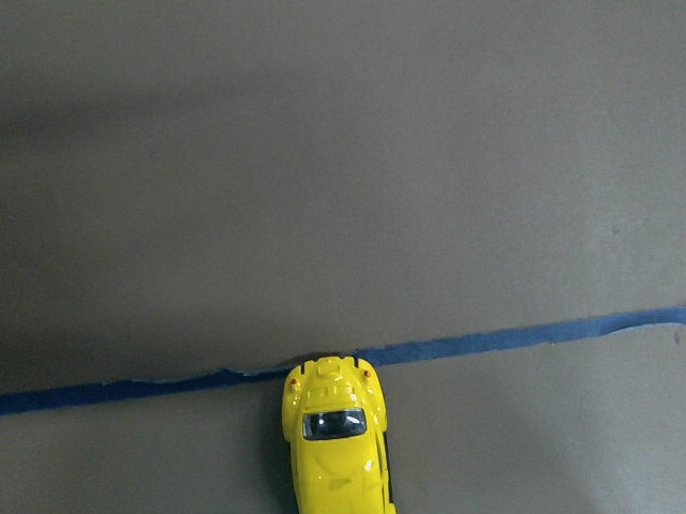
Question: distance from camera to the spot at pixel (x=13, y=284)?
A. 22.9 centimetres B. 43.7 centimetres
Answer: A

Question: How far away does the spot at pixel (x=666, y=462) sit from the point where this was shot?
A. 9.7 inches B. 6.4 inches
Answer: A

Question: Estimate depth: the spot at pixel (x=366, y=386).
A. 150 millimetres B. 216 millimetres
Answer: B

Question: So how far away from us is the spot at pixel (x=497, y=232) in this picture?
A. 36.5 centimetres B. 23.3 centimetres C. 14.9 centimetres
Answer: B

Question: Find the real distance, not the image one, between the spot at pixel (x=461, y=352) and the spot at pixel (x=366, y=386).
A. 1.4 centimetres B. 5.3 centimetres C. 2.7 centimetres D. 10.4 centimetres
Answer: B

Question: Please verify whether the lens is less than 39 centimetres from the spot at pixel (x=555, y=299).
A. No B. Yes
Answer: B

